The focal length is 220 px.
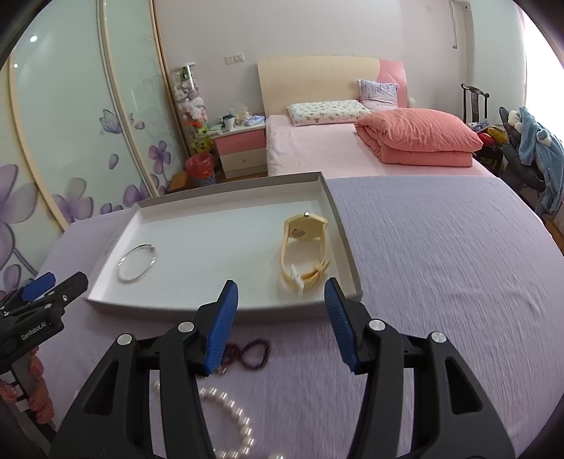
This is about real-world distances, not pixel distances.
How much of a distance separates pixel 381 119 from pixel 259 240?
104.7cm

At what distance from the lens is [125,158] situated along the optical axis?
1079 mm

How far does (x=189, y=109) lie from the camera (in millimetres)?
1576

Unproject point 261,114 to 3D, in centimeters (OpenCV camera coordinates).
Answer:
(-18.4, -107.6, 183.5)

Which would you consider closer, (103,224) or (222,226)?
(222,226)

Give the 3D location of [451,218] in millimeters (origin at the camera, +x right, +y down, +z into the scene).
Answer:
(245, -16, 243)

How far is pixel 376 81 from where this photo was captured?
156.0 centimetres

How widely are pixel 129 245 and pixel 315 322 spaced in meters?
0.299

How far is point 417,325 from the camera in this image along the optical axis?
0.500 ft

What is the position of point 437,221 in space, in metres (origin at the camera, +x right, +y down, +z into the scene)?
(0.213, -0.010, 0.242)

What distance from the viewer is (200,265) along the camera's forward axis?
0.785ft

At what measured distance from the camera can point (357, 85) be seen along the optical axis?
1.608 m

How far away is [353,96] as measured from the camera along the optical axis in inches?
65.83

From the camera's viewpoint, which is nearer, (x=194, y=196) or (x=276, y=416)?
(x=276, y=416)

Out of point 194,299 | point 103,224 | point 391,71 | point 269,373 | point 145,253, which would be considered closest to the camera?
point 269,373

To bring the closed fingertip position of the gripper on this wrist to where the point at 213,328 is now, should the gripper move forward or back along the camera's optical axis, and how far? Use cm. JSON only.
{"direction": "back", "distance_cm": 5.7}

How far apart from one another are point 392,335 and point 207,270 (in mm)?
209

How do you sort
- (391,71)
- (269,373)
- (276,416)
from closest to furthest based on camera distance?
(276,416) < (269,373) < (391,71)

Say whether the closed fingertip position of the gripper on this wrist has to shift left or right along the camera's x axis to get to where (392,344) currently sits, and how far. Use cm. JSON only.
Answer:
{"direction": "right", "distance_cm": 3.6}

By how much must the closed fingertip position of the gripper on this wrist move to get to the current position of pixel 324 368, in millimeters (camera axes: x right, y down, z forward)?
(33, 73, 14)

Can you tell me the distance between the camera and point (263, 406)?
0.407 ft

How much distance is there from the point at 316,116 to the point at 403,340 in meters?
1.663

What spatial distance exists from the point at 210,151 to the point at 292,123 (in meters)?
0.798

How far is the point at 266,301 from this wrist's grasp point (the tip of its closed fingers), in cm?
7.5

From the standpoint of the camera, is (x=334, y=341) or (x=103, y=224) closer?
(x=334, y=341)

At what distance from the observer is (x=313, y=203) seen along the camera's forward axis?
29.8cm

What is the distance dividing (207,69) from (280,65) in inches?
26.12
